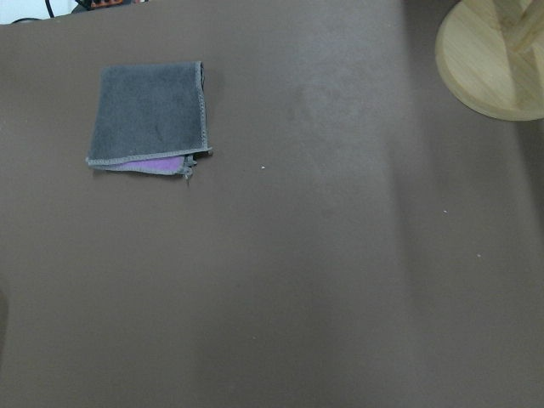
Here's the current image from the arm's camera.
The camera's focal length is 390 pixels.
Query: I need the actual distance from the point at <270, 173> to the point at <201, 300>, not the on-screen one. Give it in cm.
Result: 14.4 cm.
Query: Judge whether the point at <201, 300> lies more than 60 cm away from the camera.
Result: No.
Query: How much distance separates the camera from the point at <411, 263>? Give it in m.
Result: 0.358 m.
